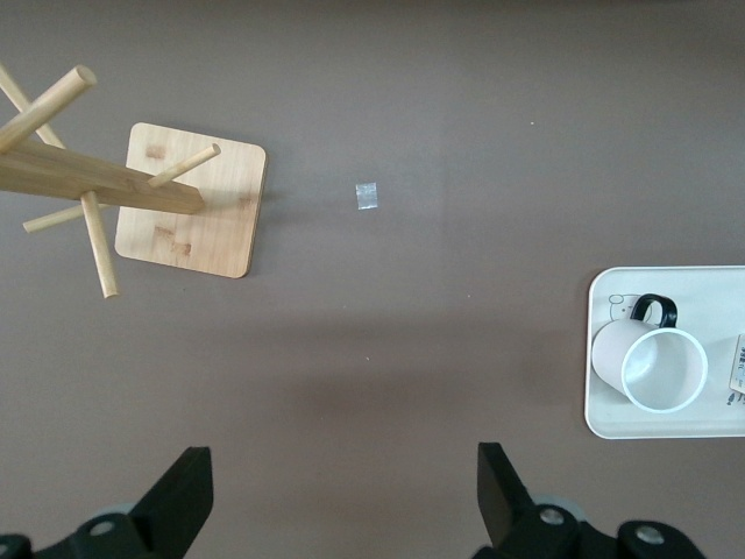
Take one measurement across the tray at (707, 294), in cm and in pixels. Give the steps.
True span ≈ 21.8 cm
Edge pixels: (664, 268), (664, 437)
Span in pixels = 437 − 268 = 169 px
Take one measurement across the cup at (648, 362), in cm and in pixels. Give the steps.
True span ≈ 9.8 cm
Edge pixels: (617, 389), (686, 332)
Span in pixels = √((686 − 617)² + (389 − 332)²) = 89 px
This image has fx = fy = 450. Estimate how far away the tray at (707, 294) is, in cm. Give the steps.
Distance from the camera = focal length × true span / span in pixels = 450 × 21.8 / 169 = 58.0 cm
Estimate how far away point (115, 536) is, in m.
0.100
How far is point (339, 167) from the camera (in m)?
0.542
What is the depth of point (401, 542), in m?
0.590
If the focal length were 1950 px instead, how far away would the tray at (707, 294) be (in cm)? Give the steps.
Distance from the camera = focal length × true span / span in pixels = 1950 × 21.8 / 169 = 251.5 cm
